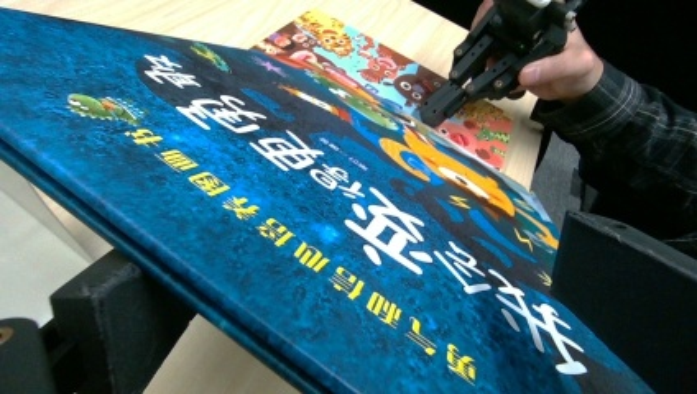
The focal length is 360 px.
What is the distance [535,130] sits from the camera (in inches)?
17.02

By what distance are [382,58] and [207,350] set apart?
1.042 ft

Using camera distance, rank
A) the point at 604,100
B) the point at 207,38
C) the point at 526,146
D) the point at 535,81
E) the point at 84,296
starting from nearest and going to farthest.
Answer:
the point at 84,296, the point at 535,81, the point at 604,100, the point at 207,38, the point at 526,146

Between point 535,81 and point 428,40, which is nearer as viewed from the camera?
point 535,81

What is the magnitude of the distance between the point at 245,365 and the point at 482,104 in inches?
13.08

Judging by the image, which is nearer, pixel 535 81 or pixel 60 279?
pixel 60 279

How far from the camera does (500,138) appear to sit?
354 millimetres

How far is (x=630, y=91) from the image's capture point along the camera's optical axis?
34.3cm

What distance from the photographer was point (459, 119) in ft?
1.158

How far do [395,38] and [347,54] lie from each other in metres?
0.138

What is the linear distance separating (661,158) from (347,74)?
1.080 ft

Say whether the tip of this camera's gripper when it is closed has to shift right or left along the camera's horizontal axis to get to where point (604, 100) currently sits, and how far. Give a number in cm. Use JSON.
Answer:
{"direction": "right", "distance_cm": 23.8}

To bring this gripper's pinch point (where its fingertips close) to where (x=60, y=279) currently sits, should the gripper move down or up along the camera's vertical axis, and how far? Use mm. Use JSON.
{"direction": "down", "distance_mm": 42}

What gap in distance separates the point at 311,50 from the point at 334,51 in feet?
0.079

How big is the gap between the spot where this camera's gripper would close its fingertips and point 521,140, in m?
0.364

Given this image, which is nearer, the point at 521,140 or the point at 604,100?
the point at 604,100

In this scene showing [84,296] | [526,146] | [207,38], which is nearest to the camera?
[84,296]

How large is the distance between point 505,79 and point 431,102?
0.203 feet

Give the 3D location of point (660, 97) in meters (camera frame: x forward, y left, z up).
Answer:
(0.356, -0.314, 0.100)

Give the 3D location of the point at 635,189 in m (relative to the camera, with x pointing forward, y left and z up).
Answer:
(0.396, -0.321, 0.009)

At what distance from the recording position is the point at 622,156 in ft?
1.229

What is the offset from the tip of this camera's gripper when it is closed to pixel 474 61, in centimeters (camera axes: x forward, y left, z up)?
(19.5, -9.9, 12.5)

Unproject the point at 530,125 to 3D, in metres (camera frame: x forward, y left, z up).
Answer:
(0.436, -0.223, 0.088)

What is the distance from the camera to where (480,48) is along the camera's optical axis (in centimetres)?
30.8

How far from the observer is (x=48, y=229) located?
224mm

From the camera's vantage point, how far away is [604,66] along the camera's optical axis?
1.107 ft

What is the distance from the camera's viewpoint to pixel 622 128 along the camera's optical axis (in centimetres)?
35.6
